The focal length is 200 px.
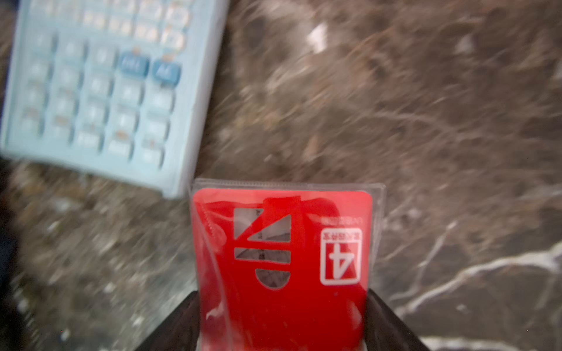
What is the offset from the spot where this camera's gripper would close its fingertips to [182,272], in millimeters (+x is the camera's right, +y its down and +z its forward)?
(-46, -7, 1)

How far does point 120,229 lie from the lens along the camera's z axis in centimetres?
9.5

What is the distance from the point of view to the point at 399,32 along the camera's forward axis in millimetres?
89

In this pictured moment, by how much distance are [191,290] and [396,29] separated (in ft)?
0.49

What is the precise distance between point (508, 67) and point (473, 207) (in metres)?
0.06

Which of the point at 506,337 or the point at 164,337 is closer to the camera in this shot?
the point at 164,337

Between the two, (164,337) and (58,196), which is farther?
(58,196)

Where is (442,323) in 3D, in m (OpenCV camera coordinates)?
(0.079, 0.067, 0.095)

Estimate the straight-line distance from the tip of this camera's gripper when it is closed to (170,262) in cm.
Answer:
5.3

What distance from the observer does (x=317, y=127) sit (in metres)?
0.09

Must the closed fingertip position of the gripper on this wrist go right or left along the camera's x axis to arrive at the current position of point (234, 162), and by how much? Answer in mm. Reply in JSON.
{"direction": "left", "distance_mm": 20}

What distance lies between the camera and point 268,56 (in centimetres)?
9.1

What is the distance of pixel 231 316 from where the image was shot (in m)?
0.08

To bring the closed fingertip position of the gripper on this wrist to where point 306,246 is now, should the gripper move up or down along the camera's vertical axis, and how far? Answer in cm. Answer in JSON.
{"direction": "up", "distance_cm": 2.4}

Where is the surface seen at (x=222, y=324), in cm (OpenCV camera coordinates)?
(-2.4, 5.8, 8.1)

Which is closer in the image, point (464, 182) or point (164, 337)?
point (164, 337)

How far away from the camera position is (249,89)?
9.2 cm

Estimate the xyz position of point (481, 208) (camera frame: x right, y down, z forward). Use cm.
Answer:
(9.5, 1.4, 9.3)

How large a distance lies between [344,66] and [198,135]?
0.07 m

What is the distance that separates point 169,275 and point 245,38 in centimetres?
11.1

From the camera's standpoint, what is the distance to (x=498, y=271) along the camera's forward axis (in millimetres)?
94

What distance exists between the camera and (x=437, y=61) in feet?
0.29

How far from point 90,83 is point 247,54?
66mm

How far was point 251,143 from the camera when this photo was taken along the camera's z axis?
0.305 ft

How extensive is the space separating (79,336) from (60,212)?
59 mm
